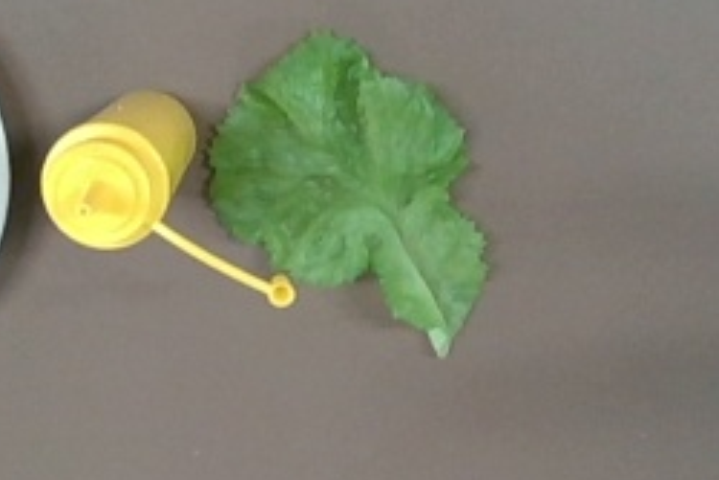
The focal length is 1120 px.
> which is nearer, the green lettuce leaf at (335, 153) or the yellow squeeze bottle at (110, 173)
yellow squeeze bottle
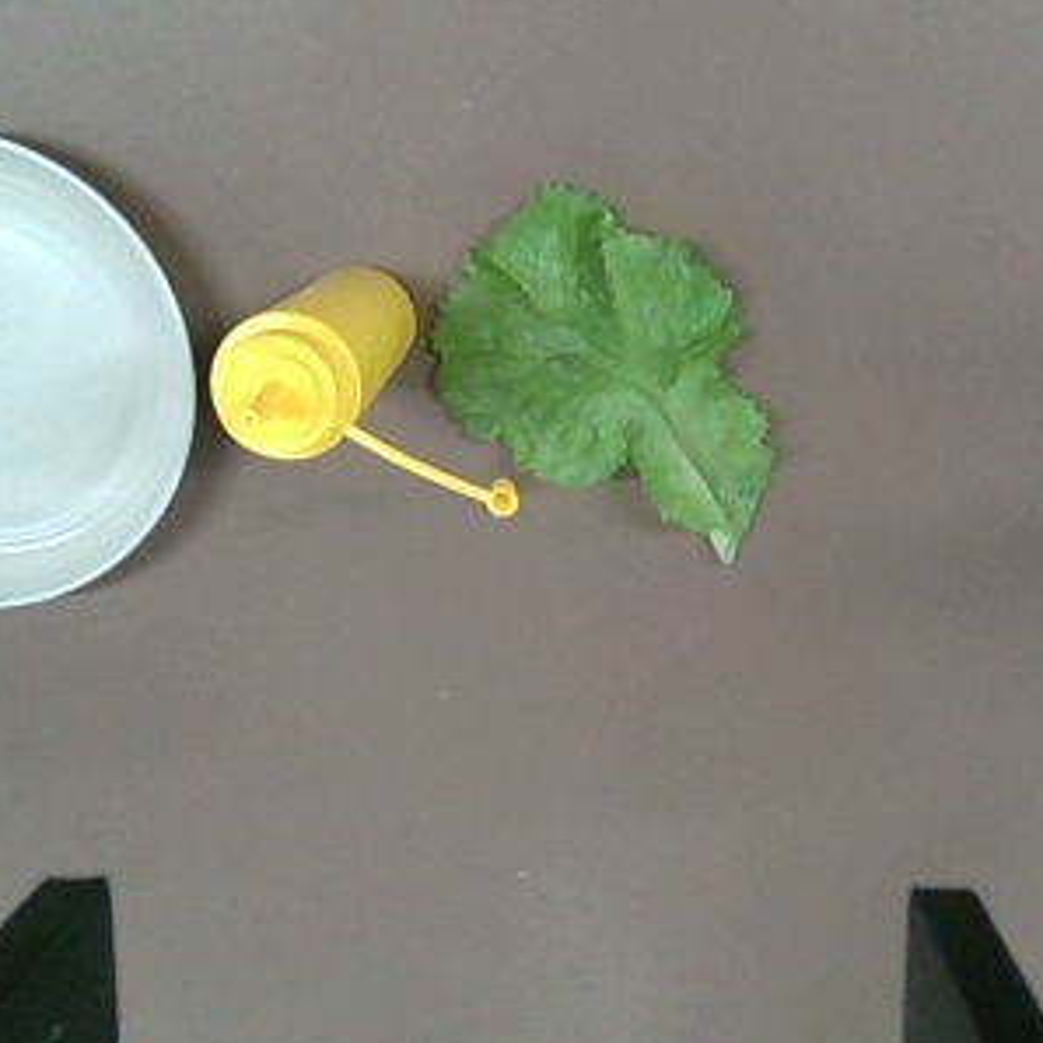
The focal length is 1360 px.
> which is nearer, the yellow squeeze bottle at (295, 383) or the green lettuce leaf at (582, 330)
yellow squeeze bottle
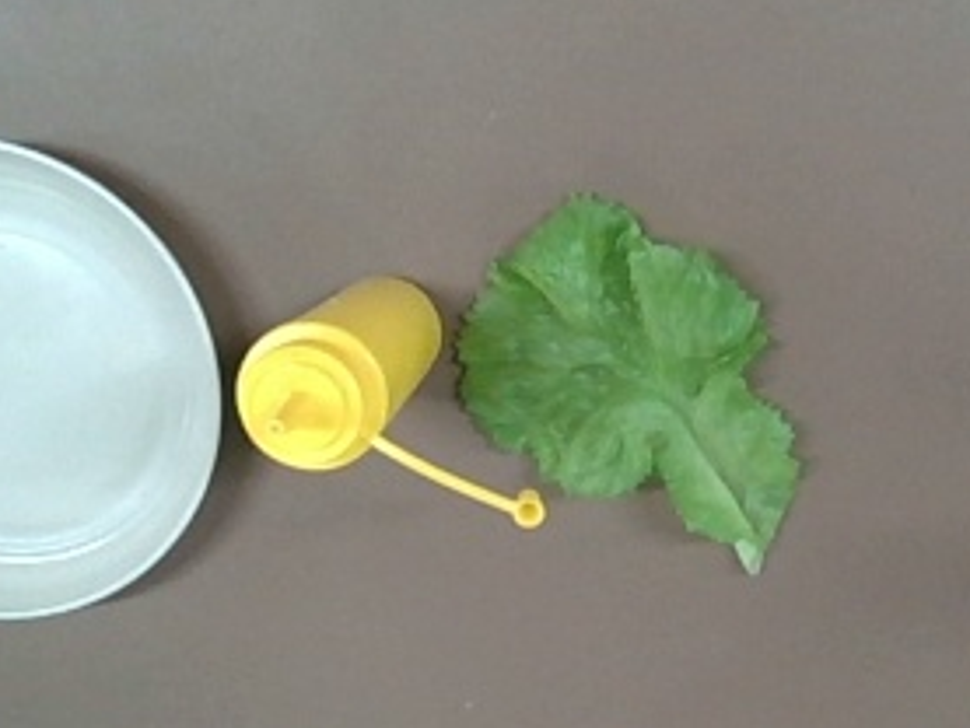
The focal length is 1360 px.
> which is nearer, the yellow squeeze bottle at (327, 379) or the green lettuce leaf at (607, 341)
yellow squeeze bottle
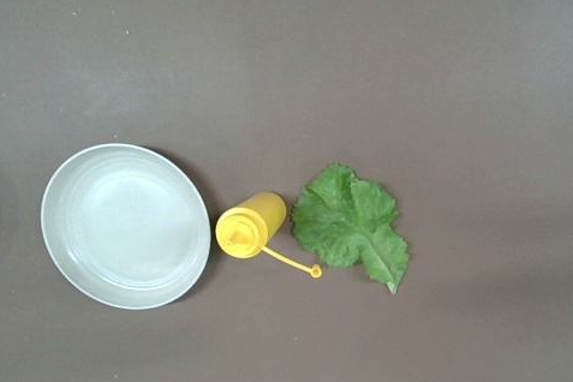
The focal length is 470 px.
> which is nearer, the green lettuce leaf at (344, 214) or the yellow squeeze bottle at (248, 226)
yellow squeeze bottle
